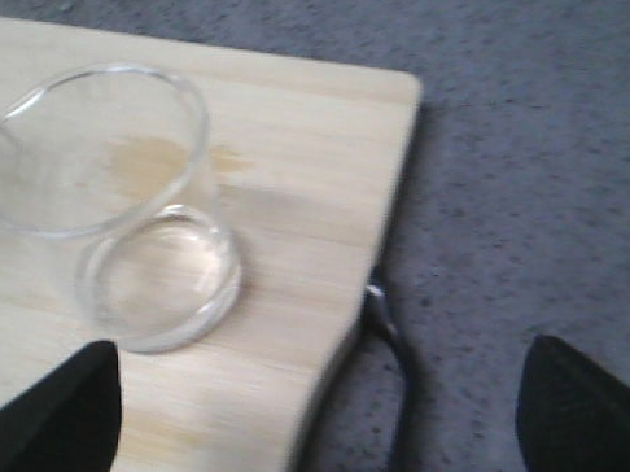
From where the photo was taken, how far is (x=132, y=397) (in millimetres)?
166

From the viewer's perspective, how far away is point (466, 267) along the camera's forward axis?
0.201 metres

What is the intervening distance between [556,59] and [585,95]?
0.022 meters

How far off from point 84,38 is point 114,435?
0.188 metres

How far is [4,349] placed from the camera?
176mm

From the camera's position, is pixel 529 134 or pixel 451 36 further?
pixel 451 36

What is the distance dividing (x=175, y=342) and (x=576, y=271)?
0.122 metres

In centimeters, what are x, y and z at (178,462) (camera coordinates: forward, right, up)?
(15.5, -3.3, -5.4)

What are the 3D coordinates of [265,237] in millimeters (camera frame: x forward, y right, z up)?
(191, -15, -1)

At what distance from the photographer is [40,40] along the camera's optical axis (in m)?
0.254

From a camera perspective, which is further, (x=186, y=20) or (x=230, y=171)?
(x=186, y=20)

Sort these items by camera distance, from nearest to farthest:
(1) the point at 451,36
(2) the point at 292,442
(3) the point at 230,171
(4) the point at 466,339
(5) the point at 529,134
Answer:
(2) the point at 292,442, (4) the point at 466,339, (3) the point at 230,171, (5) the point at 529,134, (1) the point at 451,36

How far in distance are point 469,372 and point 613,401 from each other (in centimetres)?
9.2

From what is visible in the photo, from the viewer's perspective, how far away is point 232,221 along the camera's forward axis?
7.73 inches

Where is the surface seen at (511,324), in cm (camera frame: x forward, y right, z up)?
(18.9, 5.8, -2.6)

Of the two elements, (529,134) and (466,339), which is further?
(529,134)

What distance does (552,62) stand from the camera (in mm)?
251

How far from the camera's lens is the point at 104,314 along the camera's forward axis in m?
0.180

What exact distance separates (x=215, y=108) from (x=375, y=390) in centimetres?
11.3

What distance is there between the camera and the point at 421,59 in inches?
10.16

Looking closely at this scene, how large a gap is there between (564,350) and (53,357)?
0.130 metres

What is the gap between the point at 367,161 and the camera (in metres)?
0.205

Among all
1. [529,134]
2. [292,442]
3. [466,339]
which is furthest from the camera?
[529,134]
